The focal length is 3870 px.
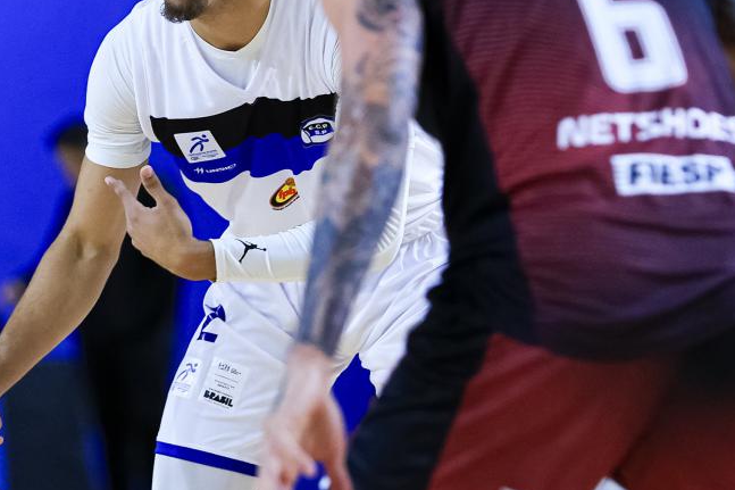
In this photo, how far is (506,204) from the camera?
5799mm

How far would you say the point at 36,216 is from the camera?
24.0 metres

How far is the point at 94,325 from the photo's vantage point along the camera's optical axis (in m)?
20.9

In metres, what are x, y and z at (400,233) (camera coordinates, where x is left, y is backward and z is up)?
(-0.07, -8.74, 0.03)

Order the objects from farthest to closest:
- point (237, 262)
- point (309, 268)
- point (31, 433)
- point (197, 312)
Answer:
point (197, 312), point (31, 433), point (237, 262), point (309, 268)

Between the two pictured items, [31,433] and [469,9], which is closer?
[469,9]

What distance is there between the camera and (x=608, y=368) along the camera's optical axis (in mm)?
5702

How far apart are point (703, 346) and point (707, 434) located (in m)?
0.13

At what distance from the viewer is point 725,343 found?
5817mm

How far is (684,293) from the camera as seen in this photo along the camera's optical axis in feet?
18.8

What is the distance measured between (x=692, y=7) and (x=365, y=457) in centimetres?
88

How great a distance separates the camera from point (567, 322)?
223 inches

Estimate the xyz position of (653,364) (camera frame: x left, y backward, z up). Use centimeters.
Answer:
(-42, -574, -18)

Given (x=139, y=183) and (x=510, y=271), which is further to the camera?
(x=139, y=183)

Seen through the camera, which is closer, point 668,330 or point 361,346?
point 668,330

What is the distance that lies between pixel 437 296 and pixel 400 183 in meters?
0.31

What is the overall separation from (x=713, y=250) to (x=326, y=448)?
2.25ft

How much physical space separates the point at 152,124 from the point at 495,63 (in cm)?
318

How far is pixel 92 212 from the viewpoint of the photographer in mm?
8755

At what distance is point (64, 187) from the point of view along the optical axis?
24.4 meters

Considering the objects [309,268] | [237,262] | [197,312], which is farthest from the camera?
[197,312]

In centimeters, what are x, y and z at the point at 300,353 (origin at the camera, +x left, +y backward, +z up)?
(10, -551, -15)

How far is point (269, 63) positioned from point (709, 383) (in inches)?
131
